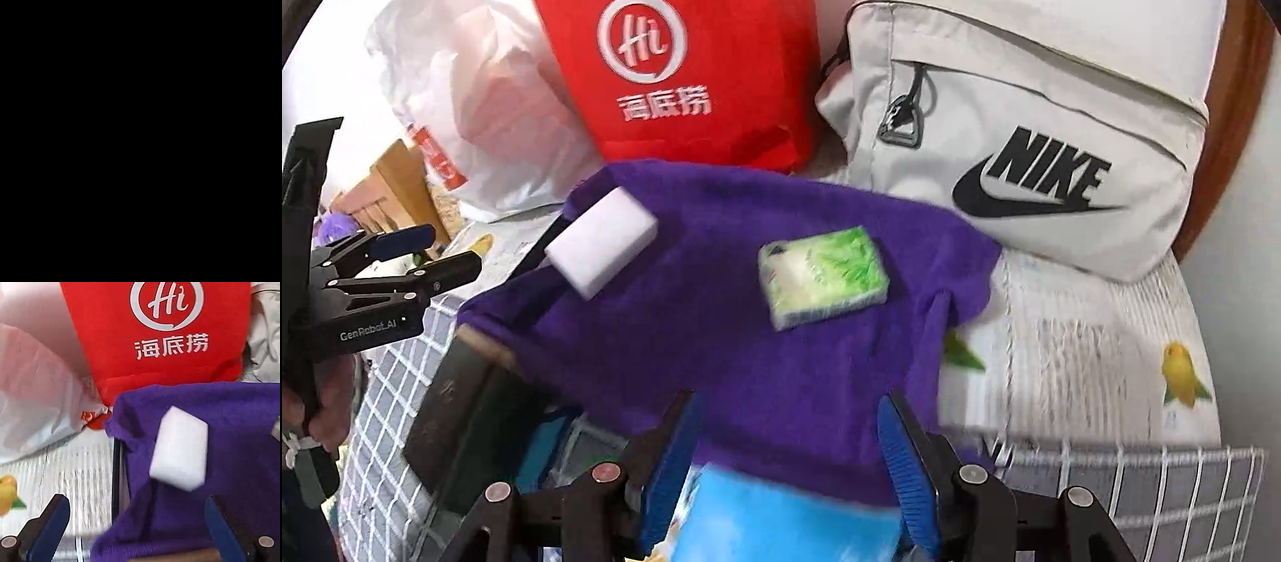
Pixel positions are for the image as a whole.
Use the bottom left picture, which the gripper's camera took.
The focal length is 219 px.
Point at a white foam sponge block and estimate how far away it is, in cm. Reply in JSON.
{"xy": [179, 448], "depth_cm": 21.7}
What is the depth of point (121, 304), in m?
0.210
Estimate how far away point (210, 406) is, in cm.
29.3
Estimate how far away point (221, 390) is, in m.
0.283
